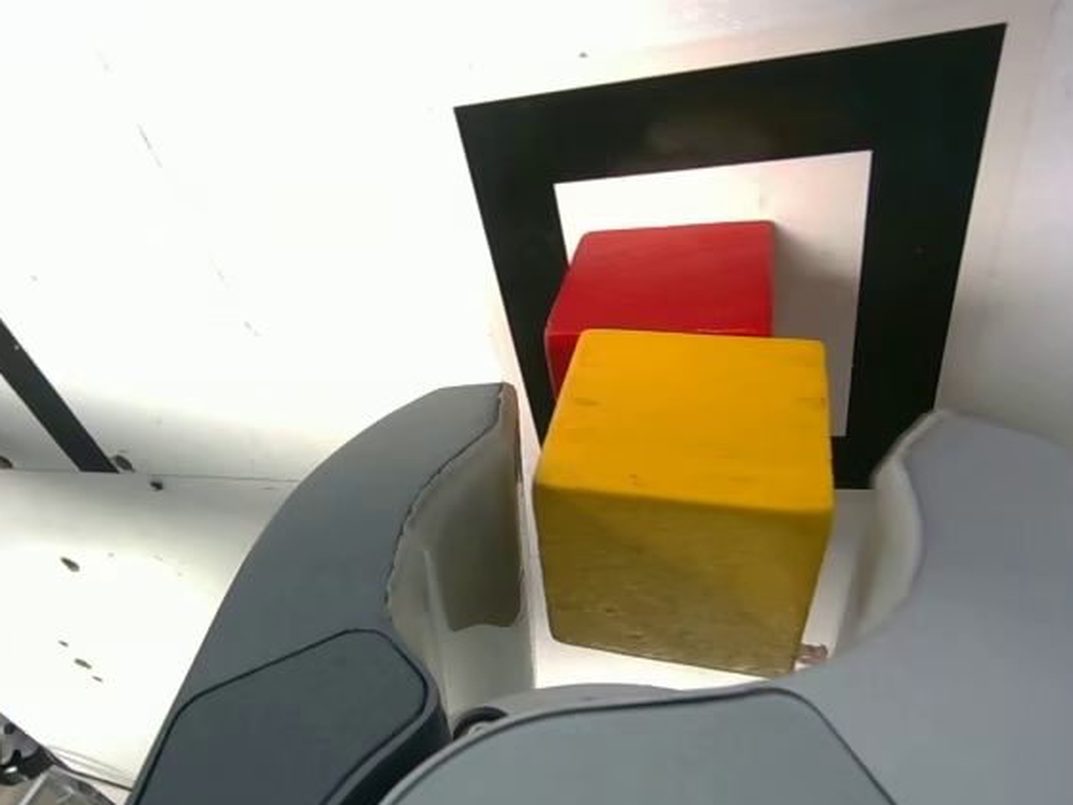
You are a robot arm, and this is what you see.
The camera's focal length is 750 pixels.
* **true width of the yellow cube at pixel column 687, row 469:** 3.8 cm.
* **the red cube at pixel column 660, row 278 range from camera:** 14.4 cm.
